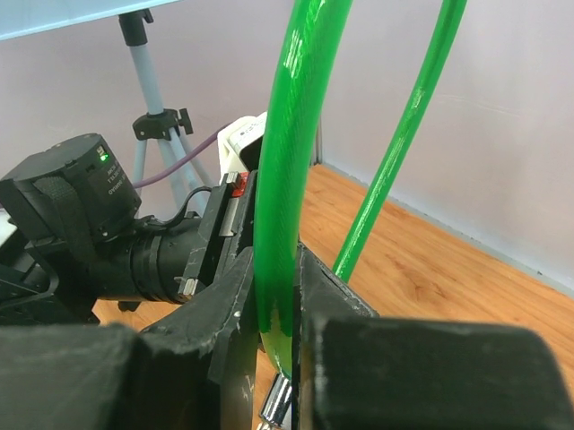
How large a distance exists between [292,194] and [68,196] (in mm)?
175

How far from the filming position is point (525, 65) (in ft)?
1.750

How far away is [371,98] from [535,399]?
2.649 feet

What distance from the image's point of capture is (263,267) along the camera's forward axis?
10.7 centimetres

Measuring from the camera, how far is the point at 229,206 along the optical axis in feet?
0.790

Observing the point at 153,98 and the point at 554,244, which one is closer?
the point at 153,98

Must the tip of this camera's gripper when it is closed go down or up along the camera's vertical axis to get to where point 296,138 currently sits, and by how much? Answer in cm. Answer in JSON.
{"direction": "up", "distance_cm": 3.5}

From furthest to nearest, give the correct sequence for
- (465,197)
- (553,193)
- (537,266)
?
(465,197), (537,266), (553,193)

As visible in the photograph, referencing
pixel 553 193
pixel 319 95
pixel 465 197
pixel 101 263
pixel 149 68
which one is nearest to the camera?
pixel 319 95

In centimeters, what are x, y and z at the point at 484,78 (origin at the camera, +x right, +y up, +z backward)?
(30.4, 21.0, -58.4)

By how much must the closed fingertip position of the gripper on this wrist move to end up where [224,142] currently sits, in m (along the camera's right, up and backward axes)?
(-0.038, 0.068, -0.119)

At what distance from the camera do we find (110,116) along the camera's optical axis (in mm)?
672

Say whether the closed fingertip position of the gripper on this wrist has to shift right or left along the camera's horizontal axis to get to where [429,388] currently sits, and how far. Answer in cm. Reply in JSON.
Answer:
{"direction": "right", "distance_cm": 1.7}

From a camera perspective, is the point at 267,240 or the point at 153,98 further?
the point at 153,98

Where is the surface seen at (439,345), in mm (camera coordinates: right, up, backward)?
(13, -11, -33)

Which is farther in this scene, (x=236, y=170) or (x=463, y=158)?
(x=463, y=158)

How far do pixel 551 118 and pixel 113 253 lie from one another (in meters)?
0.584

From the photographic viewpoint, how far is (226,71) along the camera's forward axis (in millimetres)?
767

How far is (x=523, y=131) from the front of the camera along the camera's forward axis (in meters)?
0.571

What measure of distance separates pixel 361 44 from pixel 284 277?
743 millimetres

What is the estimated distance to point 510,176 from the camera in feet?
2.012

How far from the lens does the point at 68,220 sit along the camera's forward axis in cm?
22.5

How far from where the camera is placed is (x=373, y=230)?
747 millimetres

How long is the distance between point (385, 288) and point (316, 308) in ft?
1.872

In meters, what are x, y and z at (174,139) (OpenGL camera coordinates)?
(-0.140, 0.094, -0.478)

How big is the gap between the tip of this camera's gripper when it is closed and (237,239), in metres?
0.075

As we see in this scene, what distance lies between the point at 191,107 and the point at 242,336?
2.380 feet
